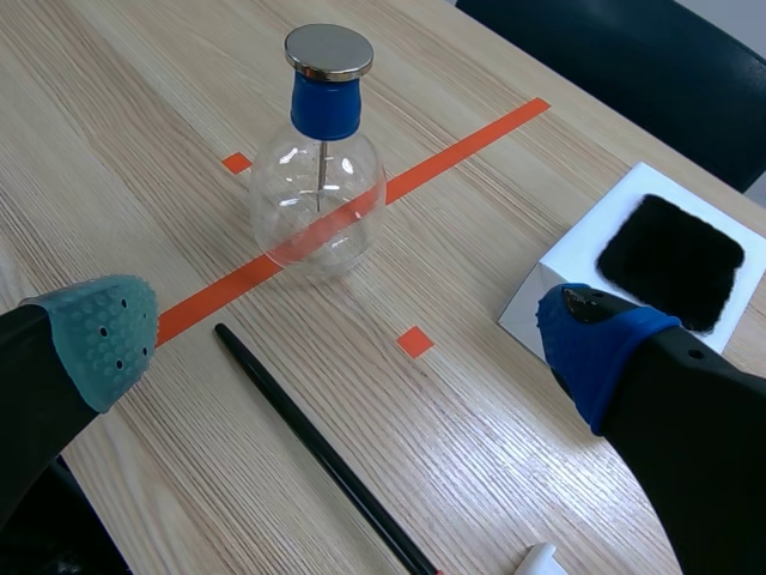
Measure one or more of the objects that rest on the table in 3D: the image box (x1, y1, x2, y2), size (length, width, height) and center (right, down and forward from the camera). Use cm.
- clear glass bottle: [250, 24, 385, 277], [7.5, 6.9, 15.2], [-4.3, -6.7, 29.6] cm

